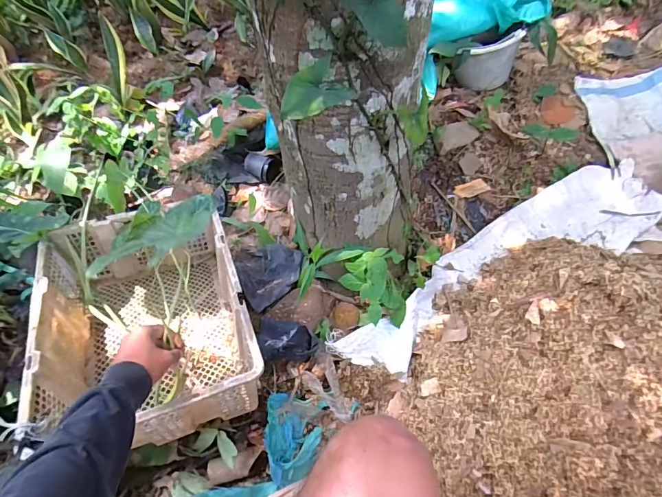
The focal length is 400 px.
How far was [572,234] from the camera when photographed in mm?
998

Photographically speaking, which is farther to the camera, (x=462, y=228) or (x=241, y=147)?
(x=241, y=147)

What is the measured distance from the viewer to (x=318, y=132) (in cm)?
66.1

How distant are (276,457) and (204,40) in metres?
1.639

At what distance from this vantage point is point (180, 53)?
5.498 ft

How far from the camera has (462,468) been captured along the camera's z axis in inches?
28.14

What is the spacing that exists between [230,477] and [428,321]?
0.495 m

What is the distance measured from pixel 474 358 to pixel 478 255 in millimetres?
283

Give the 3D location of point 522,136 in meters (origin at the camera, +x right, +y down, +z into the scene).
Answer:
(0.528, -0.310, 1.111)

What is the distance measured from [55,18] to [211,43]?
0.605 m

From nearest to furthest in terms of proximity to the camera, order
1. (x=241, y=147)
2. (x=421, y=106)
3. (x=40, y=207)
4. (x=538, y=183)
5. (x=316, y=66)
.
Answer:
(x=316, y=66)
(x=421, y=106)
(x=40, y=207)
(x=538, y=183)
(x=241, y=147)

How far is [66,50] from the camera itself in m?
1.621

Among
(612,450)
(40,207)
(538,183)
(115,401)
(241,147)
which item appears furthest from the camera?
(241,147)

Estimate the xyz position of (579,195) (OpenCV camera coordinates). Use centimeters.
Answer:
(62.9, -13.3, 101.7)

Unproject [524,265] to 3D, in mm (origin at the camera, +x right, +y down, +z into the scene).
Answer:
(430, 37, 892)

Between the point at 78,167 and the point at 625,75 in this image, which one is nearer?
the point at 78,167

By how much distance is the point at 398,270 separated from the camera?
37.35 inches

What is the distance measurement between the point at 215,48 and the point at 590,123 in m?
1.389

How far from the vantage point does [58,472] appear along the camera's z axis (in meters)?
0.363

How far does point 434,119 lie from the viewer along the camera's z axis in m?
1.110

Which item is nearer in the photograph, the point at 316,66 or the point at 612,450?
the point at 316,66

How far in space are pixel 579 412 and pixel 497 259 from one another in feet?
1.171

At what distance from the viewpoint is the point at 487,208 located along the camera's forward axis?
102.7 centimetres
